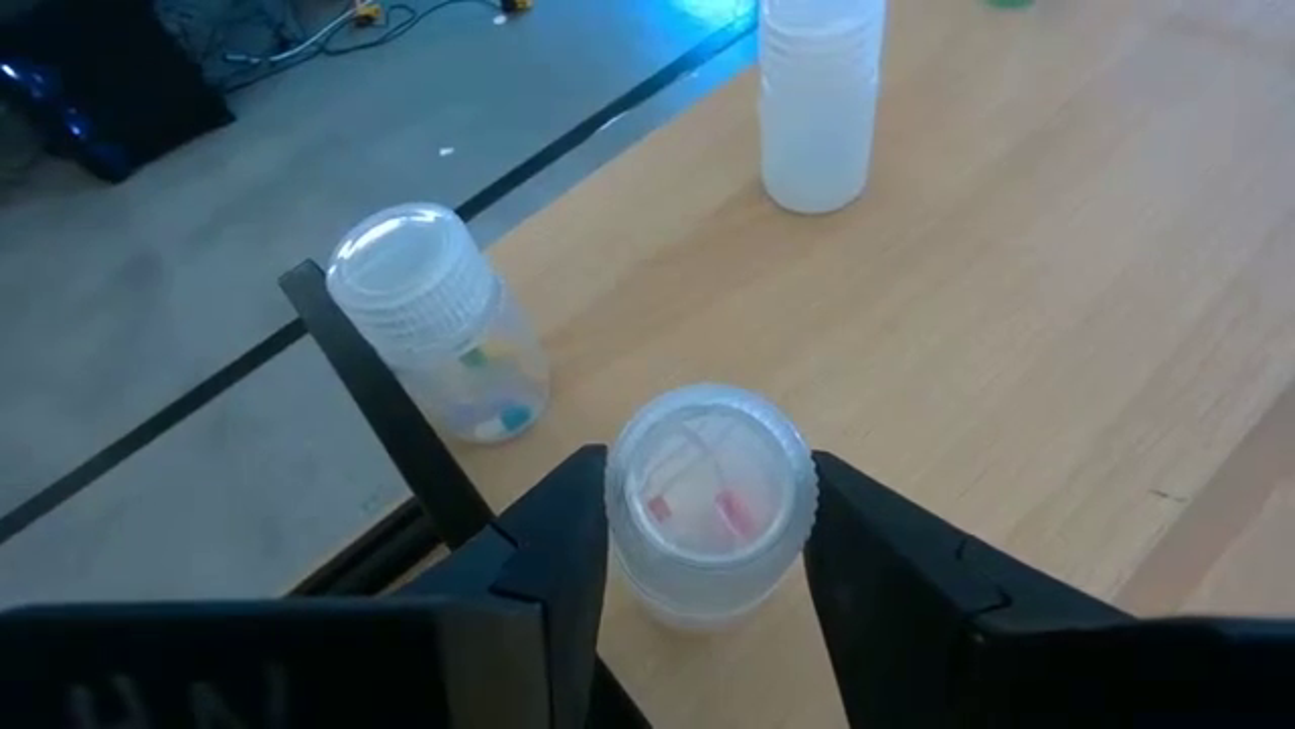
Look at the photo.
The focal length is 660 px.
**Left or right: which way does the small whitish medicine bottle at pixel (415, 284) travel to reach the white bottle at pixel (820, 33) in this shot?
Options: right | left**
right

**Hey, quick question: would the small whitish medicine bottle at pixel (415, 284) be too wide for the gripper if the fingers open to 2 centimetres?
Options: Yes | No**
Yes

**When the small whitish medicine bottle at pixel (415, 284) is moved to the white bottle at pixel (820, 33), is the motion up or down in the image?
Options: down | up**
up

